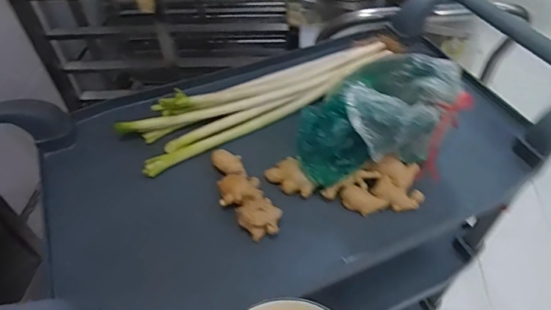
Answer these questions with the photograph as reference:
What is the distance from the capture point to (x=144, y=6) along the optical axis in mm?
734

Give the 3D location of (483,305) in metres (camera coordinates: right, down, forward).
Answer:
(0.683, 0.495, 1.337)

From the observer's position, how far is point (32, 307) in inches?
19.01

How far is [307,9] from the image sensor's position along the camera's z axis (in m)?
2.46

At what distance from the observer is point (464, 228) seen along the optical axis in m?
0.94

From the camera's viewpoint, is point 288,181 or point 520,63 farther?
point 520,63

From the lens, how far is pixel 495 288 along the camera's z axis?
4.447 feet

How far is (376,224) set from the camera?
656 mm

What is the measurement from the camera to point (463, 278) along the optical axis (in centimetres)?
137.7

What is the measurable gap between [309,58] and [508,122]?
416 mm

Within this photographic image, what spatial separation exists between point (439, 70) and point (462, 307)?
1015 mm

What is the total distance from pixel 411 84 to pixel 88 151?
563 mm

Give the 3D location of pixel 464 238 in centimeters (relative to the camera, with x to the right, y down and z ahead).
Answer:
(44.0, 19.4, 94.5)

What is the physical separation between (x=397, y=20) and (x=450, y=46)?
57.00 inches

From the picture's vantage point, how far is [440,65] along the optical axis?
0.61 metres

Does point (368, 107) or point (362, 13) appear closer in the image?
point (368, 107)

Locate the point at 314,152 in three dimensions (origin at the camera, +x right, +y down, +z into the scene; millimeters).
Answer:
(61, -4, 641)

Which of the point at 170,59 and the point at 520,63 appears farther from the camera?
the point at 520,63

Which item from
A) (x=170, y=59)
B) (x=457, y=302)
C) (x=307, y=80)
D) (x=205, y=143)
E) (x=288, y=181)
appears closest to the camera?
(x=288, y=181)

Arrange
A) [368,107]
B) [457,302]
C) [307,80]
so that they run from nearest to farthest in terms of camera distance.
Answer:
1. [368,107]
2. [307,80]
3. [457,302]

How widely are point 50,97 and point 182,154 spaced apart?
3.115 feet

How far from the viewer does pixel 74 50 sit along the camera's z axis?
1.56 m

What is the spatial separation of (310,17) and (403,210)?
2.06 meters
